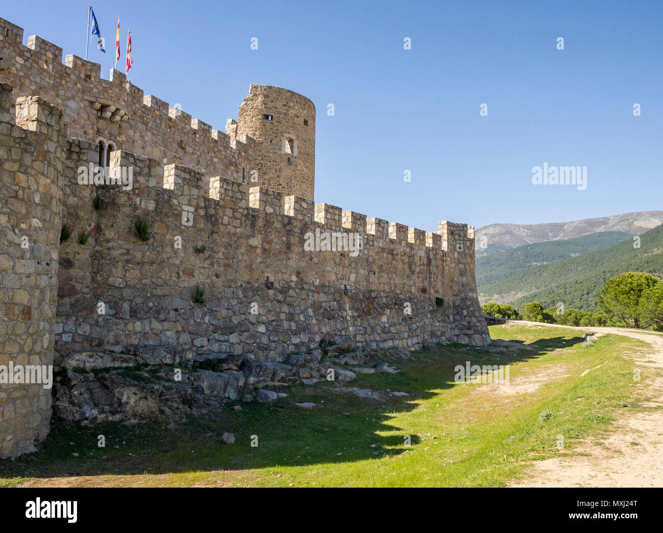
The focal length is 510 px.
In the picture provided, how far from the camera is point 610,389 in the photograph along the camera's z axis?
37.4ft

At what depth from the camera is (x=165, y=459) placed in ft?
26.8

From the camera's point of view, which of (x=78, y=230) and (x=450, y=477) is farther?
(x=78, y=230)

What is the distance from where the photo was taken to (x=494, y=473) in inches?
267

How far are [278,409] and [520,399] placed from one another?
6.75 m

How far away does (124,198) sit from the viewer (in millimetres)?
11227

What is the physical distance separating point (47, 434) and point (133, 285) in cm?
382

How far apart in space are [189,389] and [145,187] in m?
4.67

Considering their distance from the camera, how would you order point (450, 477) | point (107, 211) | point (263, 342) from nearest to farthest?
1. point (450, 477)
2. point (107, 211)
3. point (263, 342)

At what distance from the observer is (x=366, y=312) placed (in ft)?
61.3

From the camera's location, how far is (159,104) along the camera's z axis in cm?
1944

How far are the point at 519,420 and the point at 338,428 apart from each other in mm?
3857

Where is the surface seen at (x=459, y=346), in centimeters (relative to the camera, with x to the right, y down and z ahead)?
(582, 364, 2316)

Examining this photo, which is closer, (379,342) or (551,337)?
(379,342)

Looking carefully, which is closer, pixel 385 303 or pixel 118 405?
pixel 118 405

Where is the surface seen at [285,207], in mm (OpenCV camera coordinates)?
(-1445, -1864, 16156)

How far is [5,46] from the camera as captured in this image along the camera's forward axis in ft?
46.6

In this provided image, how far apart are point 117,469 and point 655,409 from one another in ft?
31.1

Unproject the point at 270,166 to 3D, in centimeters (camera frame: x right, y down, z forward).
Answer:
(-299, -491, 2503)

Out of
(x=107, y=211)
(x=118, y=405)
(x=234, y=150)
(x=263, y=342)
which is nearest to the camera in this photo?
(x=118, y=405)

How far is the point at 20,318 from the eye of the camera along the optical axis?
7.80m

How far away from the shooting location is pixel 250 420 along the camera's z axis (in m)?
10.5
